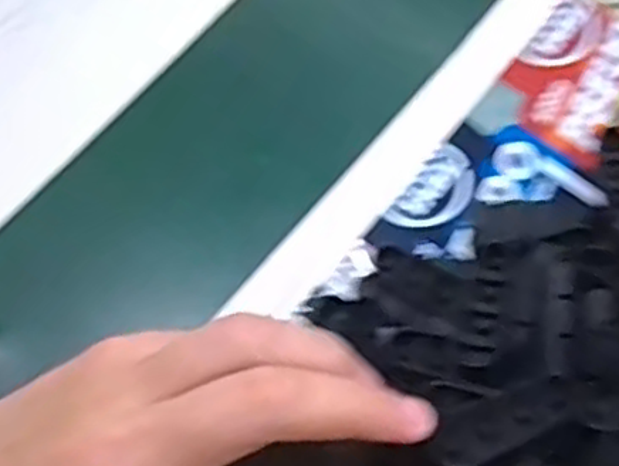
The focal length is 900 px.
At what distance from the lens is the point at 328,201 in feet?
1.317

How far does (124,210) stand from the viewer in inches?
16.92

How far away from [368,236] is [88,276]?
13.0cm

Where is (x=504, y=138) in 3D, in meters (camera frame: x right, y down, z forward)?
(0.085, -0.041, 0.387)

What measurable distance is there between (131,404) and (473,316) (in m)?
0.114

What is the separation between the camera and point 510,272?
12.68 inches

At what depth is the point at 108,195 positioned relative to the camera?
1.403 ft

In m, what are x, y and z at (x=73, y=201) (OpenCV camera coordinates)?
(-0.105, -0.016, 0.423)

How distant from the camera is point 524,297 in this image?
0.316 m

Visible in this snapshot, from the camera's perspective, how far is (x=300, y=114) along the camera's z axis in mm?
447

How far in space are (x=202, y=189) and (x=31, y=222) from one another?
0.247 feet

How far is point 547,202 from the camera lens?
0.369 meters

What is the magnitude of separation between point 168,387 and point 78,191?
0.582 ft

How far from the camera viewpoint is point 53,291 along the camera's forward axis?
417mm

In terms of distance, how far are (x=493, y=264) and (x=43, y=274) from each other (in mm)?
203

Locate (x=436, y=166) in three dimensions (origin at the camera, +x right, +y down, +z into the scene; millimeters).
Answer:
(55, -29, 386)

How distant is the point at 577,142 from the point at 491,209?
0.167ft

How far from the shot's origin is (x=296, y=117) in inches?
17.60
